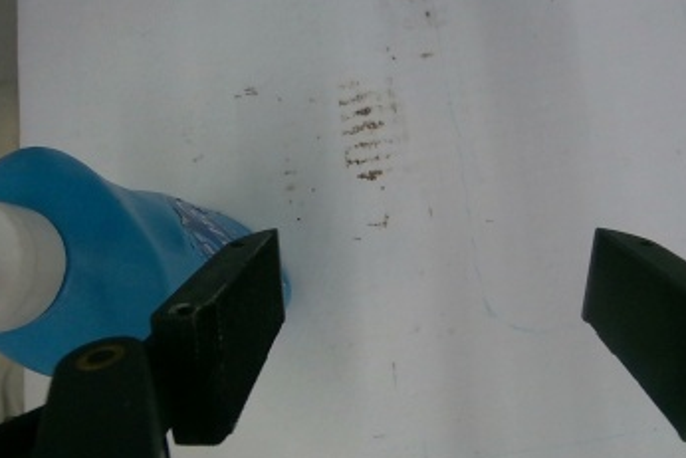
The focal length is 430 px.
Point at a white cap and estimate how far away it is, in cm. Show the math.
Location: (18, 246)
Edge pixels: (19, 209), (19, 326)
Size in the image = 326 − 209 = 117 px
Real size ≈ 2.9 cm
Depth = focal length × real size / size in the image = 430 × 2.9 / 117 = 10.7 cm
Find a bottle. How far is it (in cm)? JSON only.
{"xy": [90, 246], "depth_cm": 12.2}
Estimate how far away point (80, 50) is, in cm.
30.6
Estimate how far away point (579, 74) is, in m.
0.303
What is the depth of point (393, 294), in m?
0.282
